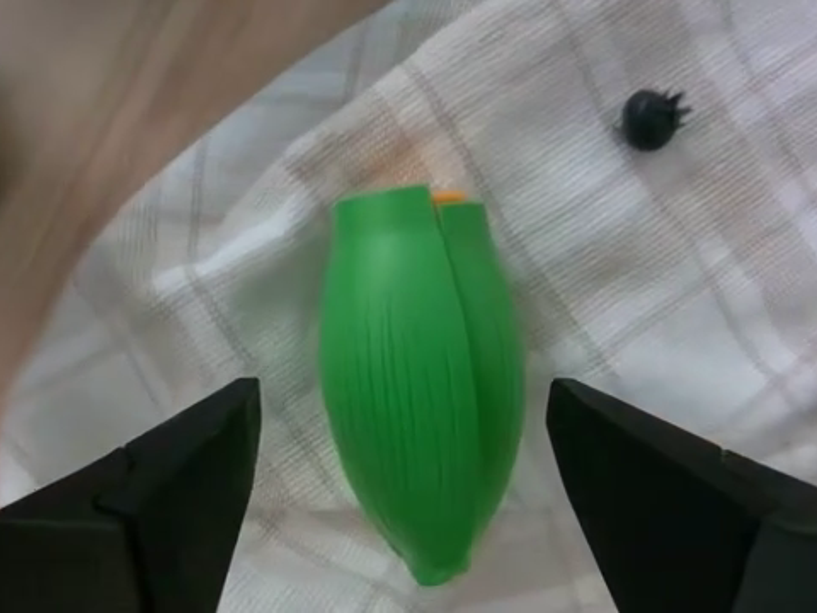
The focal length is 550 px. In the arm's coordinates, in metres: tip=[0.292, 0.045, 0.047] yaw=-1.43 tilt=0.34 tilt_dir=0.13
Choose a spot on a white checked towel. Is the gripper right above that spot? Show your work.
White checked towel: at (705, 256)
Spot straight below the gripper: (416, 407)
Error right in the image ≈ 0.082 m
Error up in the image ≈ 0.034 m
Image right, in the arm's axes = (cos(yaw), sin(yaw)) = (cos(-1.43), sin(-1.43)) = (0.140, -0.990)
Image up, in the arm's axes = (-sin(yaw), cos(yaw)) = (0.990, 0.140)
Move = error right * image right + error up * image up = 0.082 * (0.140, -0.990) + 0.034 * (0.990, 0.140) = (0.045, -0.076) m
New position = tip + move = (0.292, 0.045) + (0.045, -0.076) = (0.337, -0.031) m
Length of the move = sqrt(0.045^2 + (-0.076)^2) = 0.088 m
Lined up (within 0.02 m)? 0.088 >= 0.02, so no
